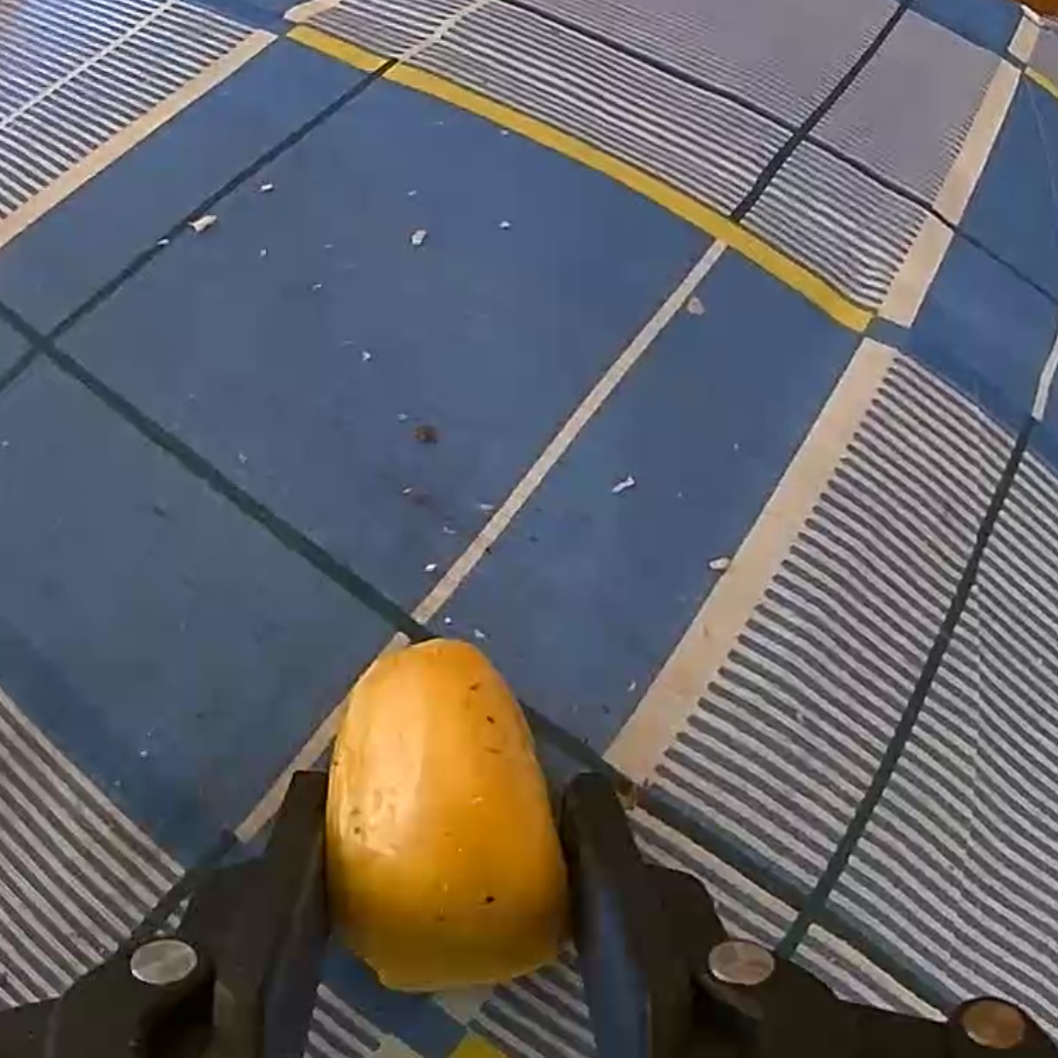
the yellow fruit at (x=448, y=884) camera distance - 0.096 m
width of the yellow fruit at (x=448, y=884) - 0.028 m
